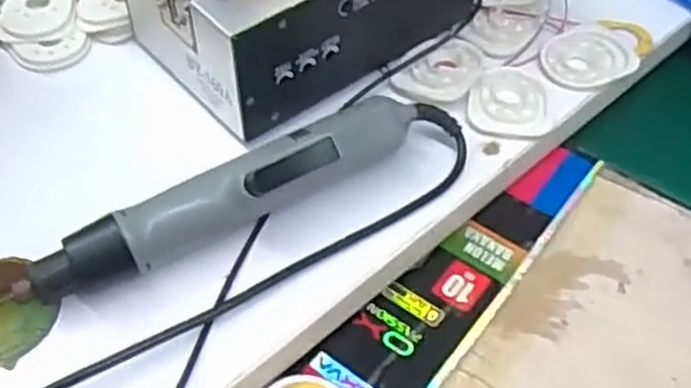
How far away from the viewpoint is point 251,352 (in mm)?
359

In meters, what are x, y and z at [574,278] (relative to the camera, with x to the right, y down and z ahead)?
(0.123, 0.046, 0.420)

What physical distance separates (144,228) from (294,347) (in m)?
0.091

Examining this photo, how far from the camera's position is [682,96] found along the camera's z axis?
0.551 m

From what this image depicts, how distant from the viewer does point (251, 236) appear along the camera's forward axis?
39.9 centimetres

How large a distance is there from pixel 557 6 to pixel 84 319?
1.161 ft

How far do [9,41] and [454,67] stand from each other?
28.2cm

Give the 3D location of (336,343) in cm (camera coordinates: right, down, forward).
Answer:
(-0.5, 7.6, 39.6)

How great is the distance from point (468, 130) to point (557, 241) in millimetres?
80

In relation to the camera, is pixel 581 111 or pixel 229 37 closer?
pixel 229 37

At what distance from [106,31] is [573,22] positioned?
305mm

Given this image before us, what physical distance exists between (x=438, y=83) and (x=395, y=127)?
7.3 centimetres

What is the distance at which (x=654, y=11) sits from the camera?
1.704 ft

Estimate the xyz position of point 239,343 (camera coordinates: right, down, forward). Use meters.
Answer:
(-0.050, 0.070, 0.362)

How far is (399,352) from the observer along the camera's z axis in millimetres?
393

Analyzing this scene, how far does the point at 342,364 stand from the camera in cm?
38.8

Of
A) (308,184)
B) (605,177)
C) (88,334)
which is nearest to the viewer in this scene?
(88,334)

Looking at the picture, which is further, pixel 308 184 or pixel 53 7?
pixel 53 7

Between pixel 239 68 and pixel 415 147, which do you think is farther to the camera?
pixel 415 147

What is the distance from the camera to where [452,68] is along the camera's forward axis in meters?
0.474

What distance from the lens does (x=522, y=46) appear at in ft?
1.622

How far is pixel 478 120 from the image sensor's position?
0.452 m

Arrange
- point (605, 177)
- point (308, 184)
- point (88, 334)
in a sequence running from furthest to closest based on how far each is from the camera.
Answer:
1. point (605, 177)
2. point (308, 184)
3. point (88, 334)
